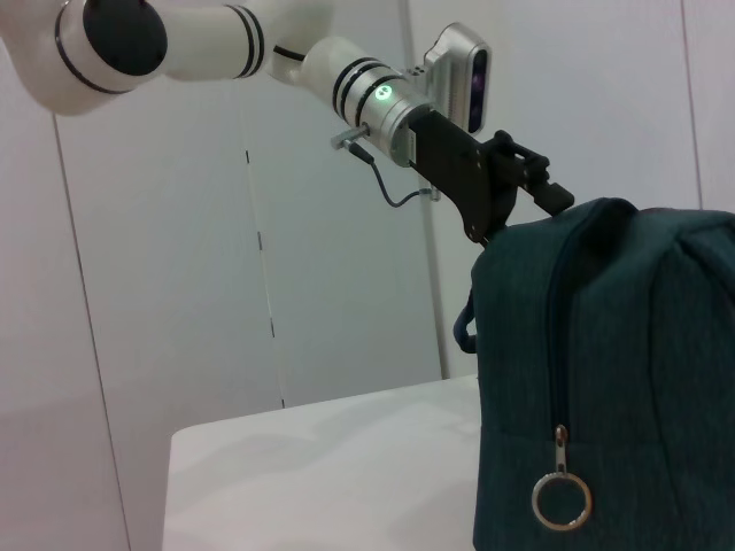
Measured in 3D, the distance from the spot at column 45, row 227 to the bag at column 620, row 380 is 140.5 centimeters.
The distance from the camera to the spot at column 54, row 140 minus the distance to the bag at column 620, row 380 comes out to 112.2 centimeters.
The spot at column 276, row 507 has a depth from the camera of 54.5 centimeters.
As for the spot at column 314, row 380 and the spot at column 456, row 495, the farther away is the spot at column 314, row 380.
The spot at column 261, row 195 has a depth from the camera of 151.7 centimeters.
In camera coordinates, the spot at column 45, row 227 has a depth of 147.1 centimeters.
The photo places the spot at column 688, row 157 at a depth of 75.2 centimeters.
